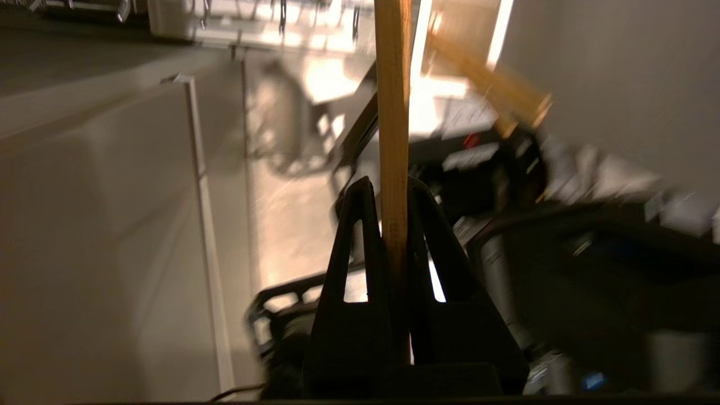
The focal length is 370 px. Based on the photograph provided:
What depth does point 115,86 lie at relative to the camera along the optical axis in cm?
31.5

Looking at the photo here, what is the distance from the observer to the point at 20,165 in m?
0.207

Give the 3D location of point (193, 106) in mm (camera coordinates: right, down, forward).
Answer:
(-224, -138, 492)

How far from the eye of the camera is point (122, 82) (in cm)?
32.9

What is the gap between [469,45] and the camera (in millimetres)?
342

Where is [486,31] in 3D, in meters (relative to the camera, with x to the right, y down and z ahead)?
(0.118, -0.162, 0.333)

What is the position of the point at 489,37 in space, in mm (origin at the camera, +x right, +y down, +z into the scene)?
(121, -157, 334)

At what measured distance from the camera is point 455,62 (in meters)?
0.345

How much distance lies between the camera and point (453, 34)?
1.128 ft

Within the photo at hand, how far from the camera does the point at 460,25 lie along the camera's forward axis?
342 millimetres

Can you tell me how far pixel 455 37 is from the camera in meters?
0.344

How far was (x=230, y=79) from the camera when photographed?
27.26 inches
